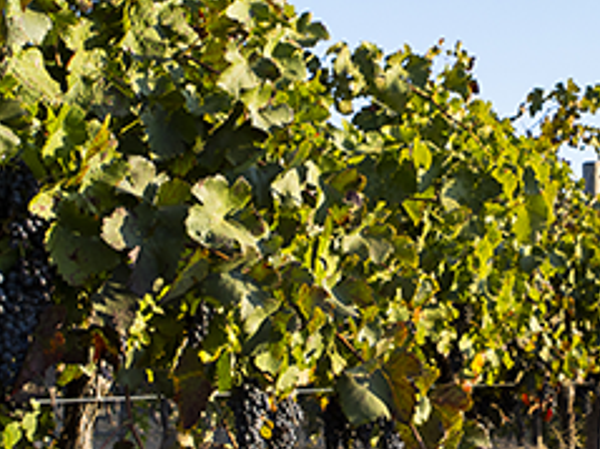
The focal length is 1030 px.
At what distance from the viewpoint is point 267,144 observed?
7.09 feet

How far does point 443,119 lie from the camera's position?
3619mm

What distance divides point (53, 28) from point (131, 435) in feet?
2.47

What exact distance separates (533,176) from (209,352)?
2172 mm

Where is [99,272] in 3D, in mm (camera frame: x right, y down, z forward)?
(-328, 87, 1854)

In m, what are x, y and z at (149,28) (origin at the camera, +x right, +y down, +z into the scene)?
(-0.28, -0.39, 2.24)

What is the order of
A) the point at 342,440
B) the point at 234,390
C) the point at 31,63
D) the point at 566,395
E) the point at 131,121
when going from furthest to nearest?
the point at 566,395
the point at 342,440
the point at 234,390
the point at 131,121
the point at 31,63

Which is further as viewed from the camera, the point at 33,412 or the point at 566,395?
the point at 566,395

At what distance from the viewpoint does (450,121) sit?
12.4 ft

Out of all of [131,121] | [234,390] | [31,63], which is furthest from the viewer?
[234,390]

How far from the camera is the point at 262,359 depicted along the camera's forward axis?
198cm

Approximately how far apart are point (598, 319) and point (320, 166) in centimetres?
449

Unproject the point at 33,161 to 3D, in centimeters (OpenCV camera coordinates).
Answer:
(-43, -10, 188)

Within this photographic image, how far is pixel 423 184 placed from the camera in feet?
9.03

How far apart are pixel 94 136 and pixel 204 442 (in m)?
0.56

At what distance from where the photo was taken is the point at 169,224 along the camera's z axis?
179cm

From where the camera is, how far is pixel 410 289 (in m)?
2.43

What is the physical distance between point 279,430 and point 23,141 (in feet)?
4.81

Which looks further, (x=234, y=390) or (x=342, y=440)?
(x=342, y=440)

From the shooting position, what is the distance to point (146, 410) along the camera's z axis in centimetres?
211

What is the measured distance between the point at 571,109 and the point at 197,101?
4237 mm

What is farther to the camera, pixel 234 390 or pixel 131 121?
pixel 234 390

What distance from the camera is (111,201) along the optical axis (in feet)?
6.21
